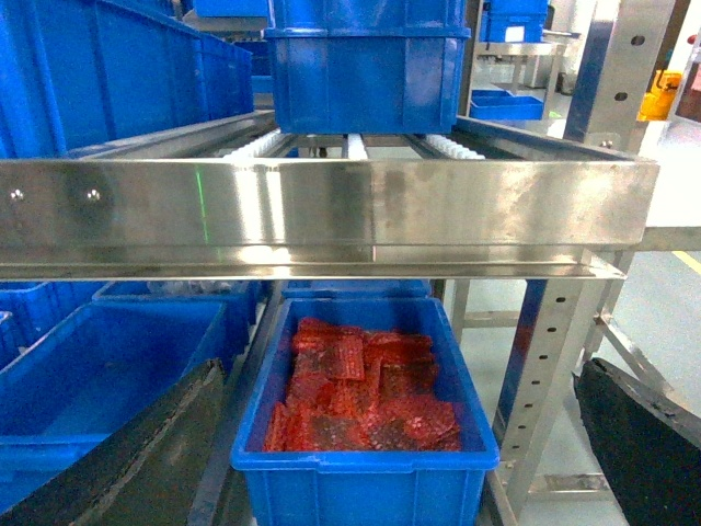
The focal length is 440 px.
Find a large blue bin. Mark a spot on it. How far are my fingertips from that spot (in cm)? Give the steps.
Where the fingertips would meet: pixel (396, 372), depth ~ 10.1 cm
Large blue bin: pixel (342, 81), depth ~ 76.7 cm
Ahead = object depth - fingertip depth = 76.7 - 10.1 = 66.6 cm
Right of the fingertips ~ -3.5 cm
Down from the fingertips ~ -35.7 cm
Distance = sqrt(ahead**2 + right**2 + down**2) = sqrt(66.6**2 + (-3.5)**2 + (-35.7)**2) = 75.6 cm
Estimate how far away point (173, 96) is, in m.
0.68
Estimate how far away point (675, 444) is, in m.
0.07
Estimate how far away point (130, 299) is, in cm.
98.4
